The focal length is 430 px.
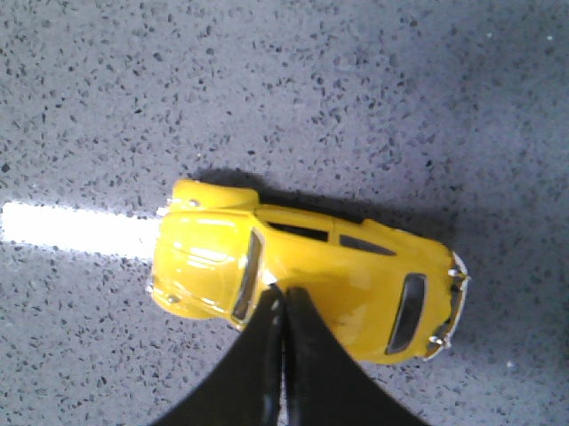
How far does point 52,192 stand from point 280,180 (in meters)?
0.089

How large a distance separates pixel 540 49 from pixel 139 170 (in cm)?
15.4

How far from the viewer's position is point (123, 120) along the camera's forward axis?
0.166m

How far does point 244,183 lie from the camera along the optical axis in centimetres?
16.7

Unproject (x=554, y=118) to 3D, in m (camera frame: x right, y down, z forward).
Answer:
(0.096, -0.031, 0.159)

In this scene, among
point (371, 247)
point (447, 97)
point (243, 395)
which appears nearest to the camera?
point (243, 395)

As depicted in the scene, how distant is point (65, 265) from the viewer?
6.80 inches

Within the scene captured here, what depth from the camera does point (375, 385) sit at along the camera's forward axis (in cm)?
7.3

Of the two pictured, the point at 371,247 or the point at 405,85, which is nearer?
the point at 371,247

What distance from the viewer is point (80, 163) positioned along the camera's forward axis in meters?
0.169

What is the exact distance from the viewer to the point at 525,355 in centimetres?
16.7

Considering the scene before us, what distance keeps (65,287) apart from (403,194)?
0.449ft

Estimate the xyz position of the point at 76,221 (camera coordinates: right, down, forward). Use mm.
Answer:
(-83, 7, 171)

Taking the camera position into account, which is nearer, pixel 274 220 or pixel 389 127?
pixel 274 220

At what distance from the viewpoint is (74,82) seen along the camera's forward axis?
0.166 m

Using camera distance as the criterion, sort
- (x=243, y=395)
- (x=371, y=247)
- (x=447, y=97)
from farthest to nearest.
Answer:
(x=447, y=97)
(x=371, y=247)
(x=243, y=395)

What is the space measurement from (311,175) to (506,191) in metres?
0.072

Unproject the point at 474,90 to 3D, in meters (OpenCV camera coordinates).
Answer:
(0.068, -0.041, 0.159)

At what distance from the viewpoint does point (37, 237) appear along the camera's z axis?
17.2 cm

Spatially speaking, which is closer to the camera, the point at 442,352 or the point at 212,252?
the point at 212,252

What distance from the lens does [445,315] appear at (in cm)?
14.0

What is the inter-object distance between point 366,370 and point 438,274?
0.186 feet
